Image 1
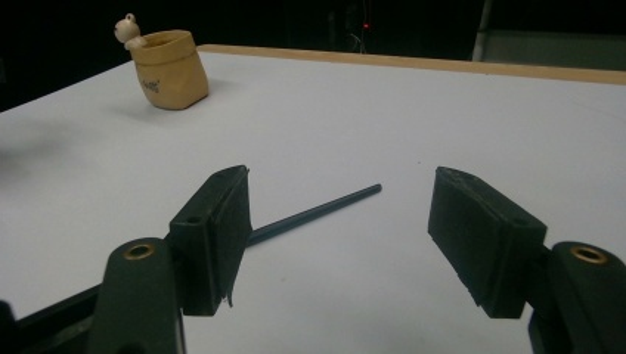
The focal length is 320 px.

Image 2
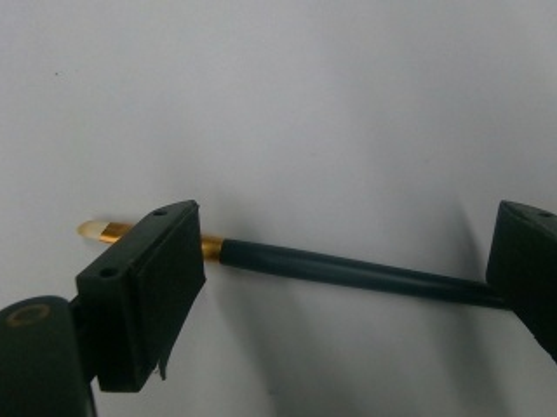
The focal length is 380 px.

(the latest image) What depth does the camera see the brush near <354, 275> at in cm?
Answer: 10.3
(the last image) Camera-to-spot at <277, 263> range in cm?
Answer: 10.6
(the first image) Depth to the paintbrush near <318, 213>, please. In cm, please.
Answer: 21.8
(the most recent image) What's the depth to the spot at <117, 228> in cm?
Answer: 11.6
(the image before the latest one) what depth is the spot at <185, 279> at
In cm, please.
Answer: 7.2
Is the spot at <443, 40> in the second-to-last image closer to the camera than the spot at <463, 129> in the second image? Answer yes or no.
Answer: no
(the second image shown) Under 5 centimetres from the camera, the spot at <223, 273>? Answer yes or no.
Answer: no
